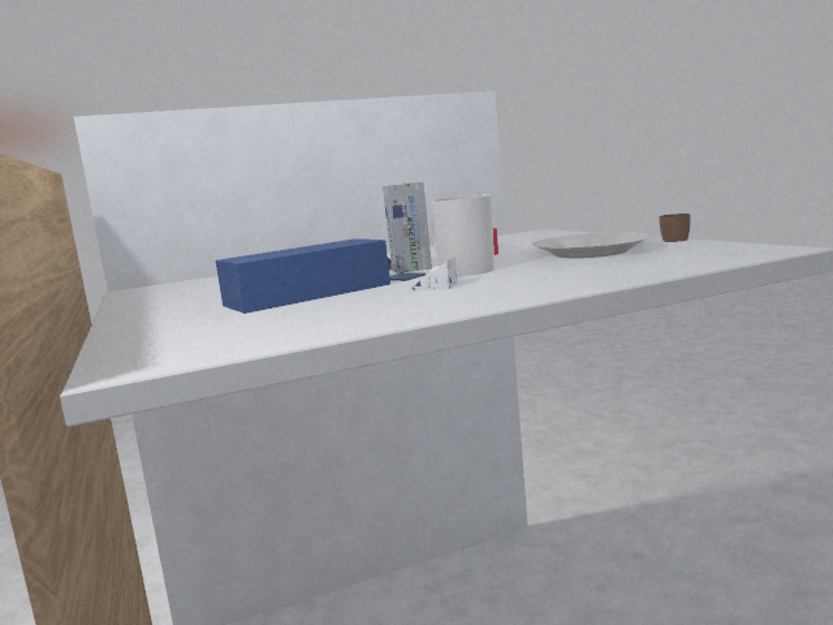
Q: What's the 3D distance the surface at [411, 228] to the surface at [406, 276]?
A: 10.1 cm
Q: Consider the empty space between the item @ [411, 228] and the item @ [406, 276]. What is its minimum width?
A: 2.3 cm
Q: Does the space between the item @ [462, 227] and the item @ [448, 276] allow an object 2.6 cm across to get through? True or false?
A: true
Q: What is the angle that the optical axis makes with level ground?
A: 11 degrees
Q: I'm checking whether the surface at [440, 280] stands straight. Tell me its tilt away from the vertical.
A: 0 degrees
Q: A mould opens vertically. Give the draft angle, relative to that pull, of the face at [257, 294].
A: 0 degrees
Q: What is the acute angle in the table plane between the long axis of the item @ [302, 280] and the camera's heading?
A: 58 degrees
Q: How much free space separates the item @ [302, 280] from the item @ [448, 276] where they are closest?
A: 4.7 cm
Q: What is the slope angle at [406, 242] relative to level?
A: 90 degrees
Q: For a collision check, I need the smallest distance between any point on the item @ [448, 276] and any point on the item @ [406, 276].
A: 5.0 cm
